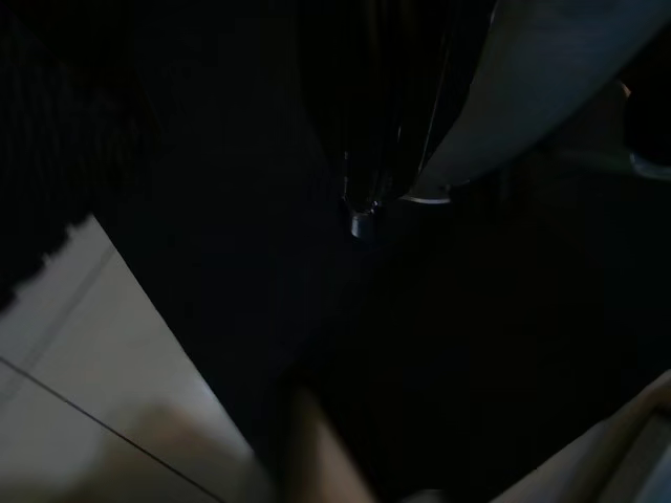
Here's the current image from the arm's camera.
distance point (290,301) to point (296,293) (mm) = 13
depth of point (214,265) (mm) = 604
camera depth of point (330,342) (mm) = 616
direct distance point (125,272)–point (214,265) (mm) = 127
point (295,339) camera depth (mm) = 611
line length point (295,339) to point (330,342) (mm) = 53
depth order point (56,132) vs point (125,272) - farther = point (125,272)
